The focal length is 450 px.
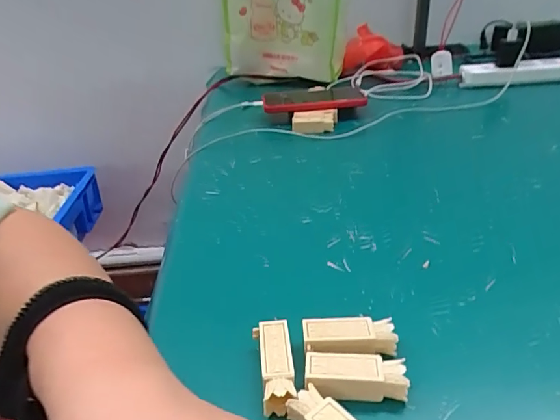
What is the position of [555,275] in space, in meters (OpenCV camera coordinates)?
(0.222, 0.053, 0.364)

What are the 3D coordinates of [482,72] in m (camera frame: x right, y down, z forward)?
(0.373, -0.254, 0.837)

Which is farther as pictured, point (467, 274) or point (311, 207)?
point (311, 207)

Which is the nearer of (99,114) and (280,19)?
(280,19)

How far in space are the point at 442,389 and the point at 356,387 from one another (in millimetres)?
56

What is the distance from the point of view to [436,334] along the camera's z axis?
31.7 centimetres

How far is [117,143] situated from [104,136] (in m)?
0.059

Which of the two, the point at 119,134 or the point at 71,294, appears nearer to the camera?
the point at 71,294

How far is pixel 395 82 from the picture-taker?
0.876 m

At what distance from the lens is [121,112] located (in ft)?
4.444

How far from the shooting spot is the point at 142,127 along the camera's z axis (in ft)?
4.362

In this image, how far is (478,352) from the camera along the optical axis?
0.989ft

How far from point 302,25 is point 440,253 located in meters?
0.632

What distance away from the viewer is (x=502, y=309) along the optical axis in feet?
1.096

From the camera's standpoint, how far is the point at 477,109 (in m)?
0.739

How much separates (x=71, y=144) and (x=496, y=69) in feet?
4.406

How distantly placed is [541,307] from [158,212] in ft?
3.565

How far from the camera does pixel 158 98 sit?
122.3cm

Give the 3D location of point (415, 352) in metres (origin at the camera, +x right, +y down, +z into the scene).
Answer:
(0.092, 0.097, 0.305)

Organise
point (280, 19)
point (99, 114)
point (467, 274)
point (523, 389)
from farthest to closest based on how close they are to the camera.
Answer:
point (99, 114) → point (280, 19) → point (467, 274) → point (523, 389)

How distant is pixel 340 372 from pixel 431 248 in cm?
18.1

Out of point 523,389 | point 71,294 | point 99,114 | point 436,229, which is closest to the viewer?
point 71,294

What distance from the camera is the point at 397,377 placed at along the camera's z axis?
0.264m
